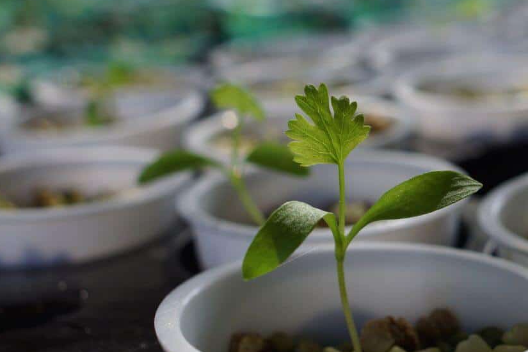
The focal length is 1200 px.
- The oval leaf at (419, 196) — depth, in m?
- 0.145 meters.
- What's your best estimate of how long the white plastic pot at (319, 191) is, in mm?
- 53 millimeters.
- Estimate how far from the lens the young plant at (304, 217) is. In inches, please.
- 5.6 inches.
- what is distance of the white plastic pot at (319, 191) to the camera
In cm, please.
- 24.4 centimeters.
